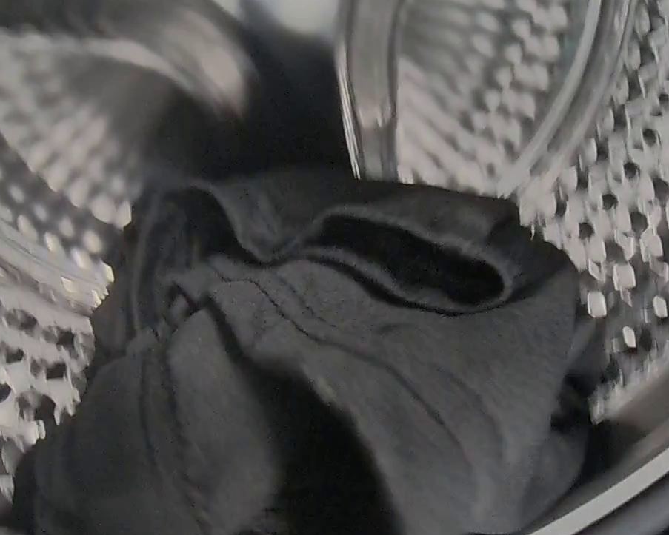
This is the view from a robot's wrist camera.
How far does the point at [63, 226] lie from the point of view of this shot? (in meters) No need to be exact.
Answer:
Roughly 0.23 m.
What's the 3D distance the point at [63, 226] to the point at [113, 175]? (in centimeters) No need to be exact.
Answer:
About 5 cm.
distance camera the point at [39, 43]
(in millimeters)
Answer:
Somewhere near 159 mm.
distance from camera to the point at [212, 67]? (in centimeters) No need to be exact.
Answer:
Approximately 18 cm.
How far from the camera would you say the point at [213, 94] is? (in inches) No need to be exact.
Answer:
It's roughly 8 in from the lens.
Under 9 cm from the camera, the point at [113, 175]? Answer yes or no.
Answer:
No.
